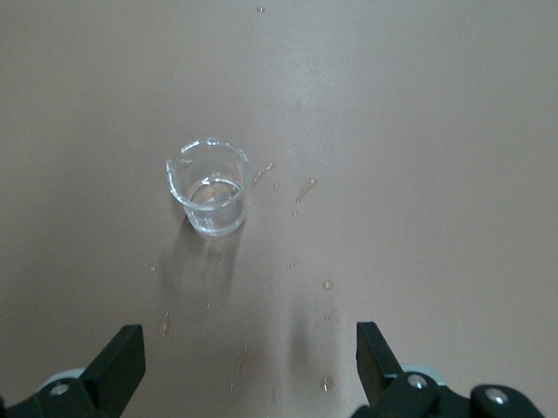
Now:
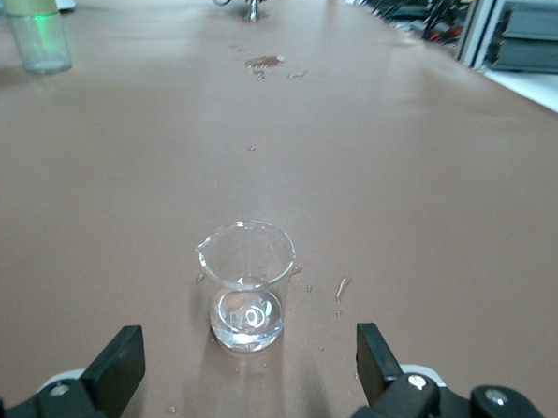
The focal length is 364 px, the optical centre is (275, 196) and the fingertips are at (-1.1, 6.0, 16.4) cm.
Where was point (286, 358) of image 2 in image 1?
[242, 245]
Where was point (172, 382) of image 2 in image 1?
[154, 250]
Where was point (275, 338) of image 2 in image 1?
[236, 229]
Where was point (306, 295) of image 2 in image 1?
[272, 192]
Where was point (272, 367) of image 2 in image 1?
[229, 250]
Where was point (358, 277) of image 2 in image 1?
[323, 179]
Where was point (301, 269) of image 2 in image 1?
[274, 166]
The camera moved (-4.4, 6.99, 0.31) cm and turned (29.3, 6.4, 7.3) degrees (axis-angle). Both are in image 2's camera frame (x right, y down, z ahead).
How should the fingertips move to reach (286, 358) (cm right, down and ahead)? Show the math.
In image 1: (242, 245)
Lens distortion: small
Without the rotation = (242, 245) rotated by (-29.3, -6.4, -7.3) degrees = (209, 481)
Parallax in y = 481 - 358 = 123 px
Pixels from centre = 481 - 196 = 285 px
Depth = (focal length * move down - pixels from centre * move ahead) / parallax = (364 * 6.99 - 285 * 0.31) / 123 = (2544.36 - 88.35) / 123 = 2456.01 / 123 = 20.0 cm
Right of the camera = (x - centre x) * depth / focal length = (286 - 275) * 20.0 / 364 = 0.6 cm
Down from the camera = (y - centre y) * depth / focal length = (358 - 196) * 20.0 / 364 = 8.9 cm
From the fingertips = (right, down, depth) - fingertips = (0.6, 8.9, 20.0) - (-1.1, 6.0, 16.4) = (1.7, 2.9, 3.6) cm
If I closed now, would that point be between the fingertips? no
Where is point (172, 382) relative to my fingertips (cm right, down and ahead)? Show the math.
In image 1: (154, 250)
Lens distortion: small
Without the rotation = (154, 250) rotated by (-29.3, -6.4, -7.3) degrees = (90, 513)
Parallax in y = 513 - 382 = 131 px
Pixels from centre = 513 - 196 = 317 px
Depth = (focal length * move down - pixels from centre * move ahead) / parallax = (364 * 6.99 - 317 * 0.31) / 131 = (2544.36 - 98.27) / 131 = 2446.09 / 131 = 18.7 cm
Right of the camera = (x - centre x) * depth / focal length = (172 - 275) * 18.7 / 364 = -5.3 cm
Down from the camera = (y - centre y) * depth / focal length = (382 - 196) * 18.7 / 364 = 9.6 cm
From the fingertips = (right, down, depth) - fingertips = (-5.3, 9.6, 18.7) - (-1.1, 6.0, 16.4) = (-4.2, 3.6, 2.3) cm
If I closed now, would that point be between the fingertips? no
